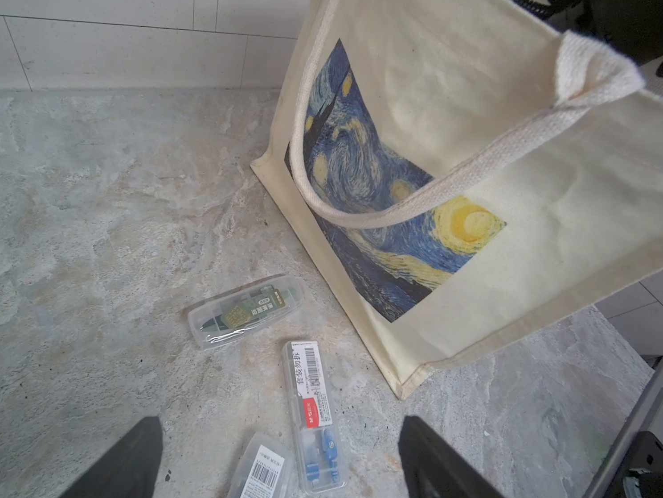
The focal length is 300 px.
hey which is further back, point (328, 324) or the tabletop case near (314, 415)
Point (328, 324).
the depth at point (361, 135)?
About 23.8 centimetres.
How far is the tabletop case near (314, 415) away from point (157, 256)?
About 22.4 centimetres.
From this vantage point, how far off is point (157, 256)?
About 30.3 centimetres.
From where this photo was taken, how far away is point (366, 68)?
About 23.0 centimetres.
